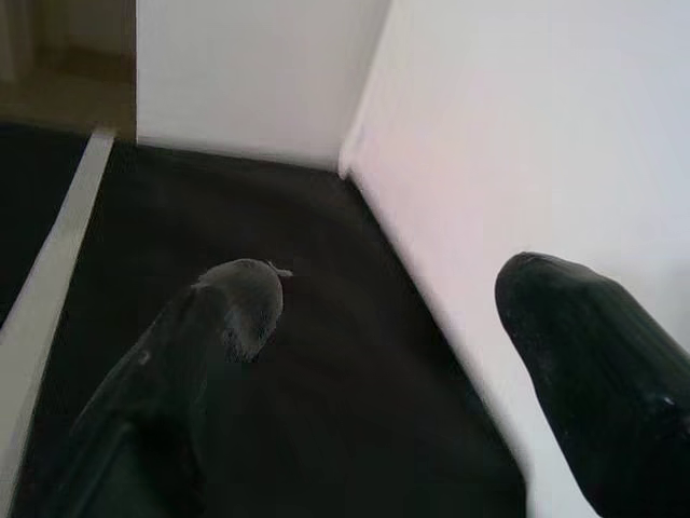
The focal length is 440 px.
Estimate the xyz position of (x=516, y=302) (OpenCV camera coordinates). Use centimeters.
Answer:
(3.5, 0.9, 9.0)

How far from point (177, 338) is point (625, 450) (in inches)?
2.67

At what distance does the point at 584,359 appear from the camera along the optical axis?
0.07 metres

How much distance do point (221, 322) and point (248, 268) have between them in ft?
0.08

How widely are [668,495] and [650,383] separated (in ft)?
0.05

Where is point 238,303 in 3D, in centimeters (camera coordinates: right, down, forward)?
(-2.0, 0.8, 8.0)

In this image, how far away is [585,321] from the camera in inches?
2.78

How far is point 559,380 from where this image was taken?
7.6 cm

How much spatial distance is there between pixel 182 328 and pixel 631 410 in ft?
0.22

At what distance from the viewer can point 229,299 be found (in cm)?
7.8

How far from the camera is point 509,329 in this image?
9.6cm

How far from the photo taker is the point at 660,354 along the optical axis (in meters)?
0.06

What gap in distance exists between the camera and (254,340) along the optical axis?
8.8cm

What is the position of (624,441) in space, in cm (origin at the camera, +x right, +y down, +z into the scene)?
(4.0, 2.7, 6.3)

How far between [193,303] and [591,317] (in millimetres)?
65

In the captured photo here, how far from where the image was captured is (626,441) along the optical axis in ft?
0.20

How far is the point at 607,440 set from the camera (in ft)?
0.21
